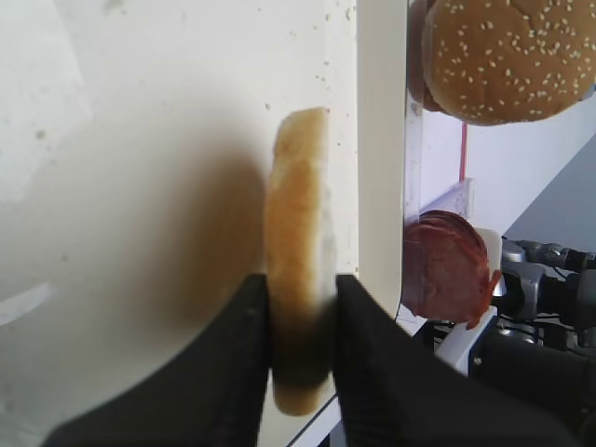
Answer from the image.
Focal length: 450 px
Prompt: Depth reading at point (449,106)? No need to be exact.
Response: 0.25 m

Prompt: distance from camera to point (444,195)? No need to be exact.
Response: 0.38 m

Prompt: Relative to point (6,263), how far back does point (85,399) sit? No need to be exact.
Response: 0.02 m

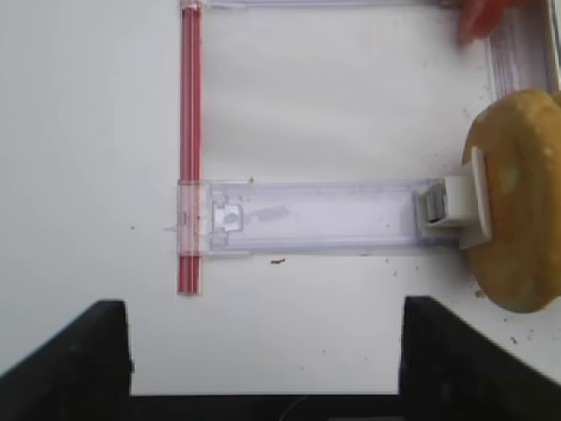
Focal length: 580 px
Prompt: Depth reading at point (282,254)? No need to be exact.
Response: 0.29 m

Prompt: distance from camera to point (68,131)? No need to be exact.
Response: 0.30 m

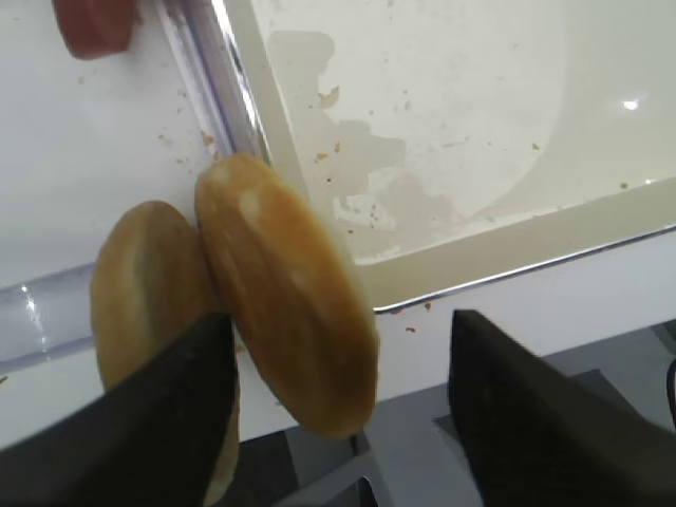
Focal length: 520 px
Prompt: Depth reading at point (550,56)? No need to be exact.
Response: 0.20 m

Prompt: distance from camera to point (17,202)? No need to be exact.
Response: 0.20 m

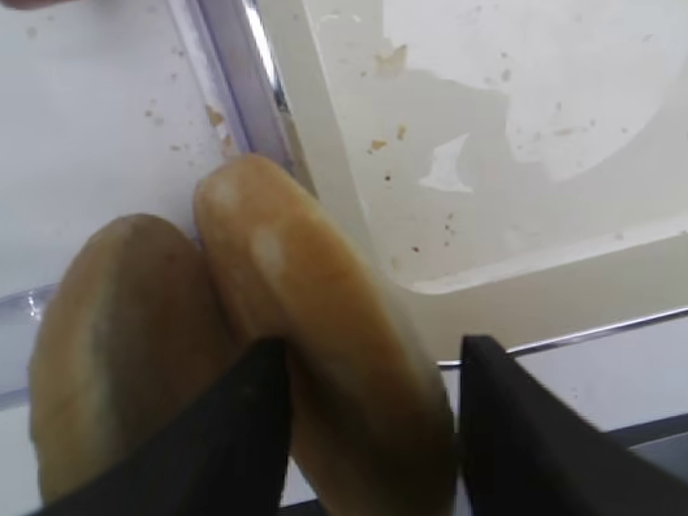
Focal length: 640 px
Prompt: Depth reading at point (142,319)? No need to be exact.
Response: 0.13 m

Prompt: distance from camera to point (122,403)? No need to be exact.
Response: 0.11 m

